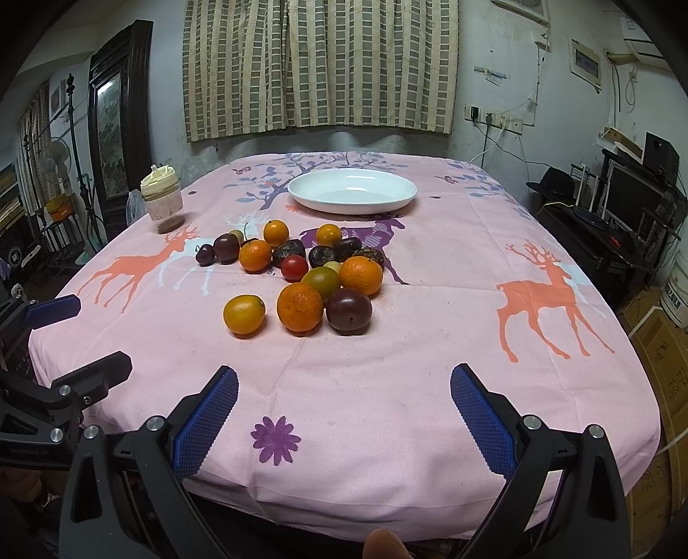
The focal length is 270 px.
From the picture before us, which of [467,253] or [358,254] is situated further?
[467,253]

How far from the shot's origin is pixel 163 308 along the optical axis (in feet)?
0.864

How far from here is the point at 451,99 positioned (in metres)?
0.883

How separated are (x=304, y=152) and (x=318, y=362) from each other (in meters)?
1.326

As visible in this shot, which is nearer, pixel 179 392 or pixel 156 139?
pixel 179 392

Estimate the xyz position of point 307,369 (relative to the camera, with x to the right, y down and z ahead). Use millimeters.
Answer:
(-30, 60, 201)

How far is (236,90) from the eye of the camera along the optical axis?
3.292 ft

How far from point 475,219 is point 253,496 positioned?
20.08 inches

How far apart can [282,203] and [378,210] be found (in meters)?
0.194

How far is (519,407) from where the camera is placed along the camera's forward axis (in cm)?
16.8

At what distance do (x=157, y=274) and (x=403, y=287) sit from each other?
0.345m

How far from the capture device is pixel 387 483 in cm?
13.0

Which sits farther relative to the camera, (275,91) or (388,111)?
(388,111)

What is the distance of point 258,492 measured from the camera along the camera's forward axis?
128mm

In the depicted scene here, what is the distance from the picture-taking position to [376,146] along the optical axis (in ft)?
3.919

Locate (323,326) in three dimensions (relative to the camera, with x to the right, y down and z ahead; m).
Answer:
(-0.021, 0.031, 0.247)

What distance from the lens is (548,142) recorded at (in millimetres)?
958
